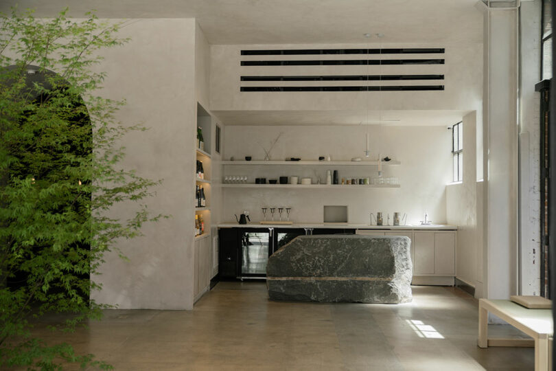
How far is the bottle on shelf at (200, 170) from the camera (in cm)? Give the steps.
Endpoints: (199, 160), (200, 178)
Actual size: about 26.6 cm
Apparent size = sqrt((200 - 199)^2 + (178 - 160)^2) = 18 px
Focal length: about 490 px
Distance = focal length * actual size / apparent size = 490 * 26.6 / 18 = 724.1 cm
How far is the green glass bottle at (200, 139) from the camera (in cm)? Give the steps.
Endpoints: (198, 126), (201, 149)
Actual size: about 33.3 cm
Apparent size = sqrt((201 - 198)^2 + (149 - 126)^2) = 23 px
Distance = focal length * actual size / apparent size = 490 * 33.3 / 23 = 709.4 cm
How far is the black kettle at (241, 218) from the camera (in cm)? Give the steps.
Endpoints: (235, 219), (250, 219)
Actual size: about 27.0 cm
Apparent size = 250 - 235 = 15 px
Distance = focal length * actual size / apparent size = 490 * 27.0 / 15 = 882.0 cm
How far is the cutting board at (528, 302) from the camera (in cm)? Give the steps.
Endpoints: (510, 301), (551, 301)
Actual size: about 36.0 cm
Apparent size = 551 - 510 = 41 px
Distance = focal length * actual size / apparent size = 490 * 36.0 / 41 = 430.2 cm
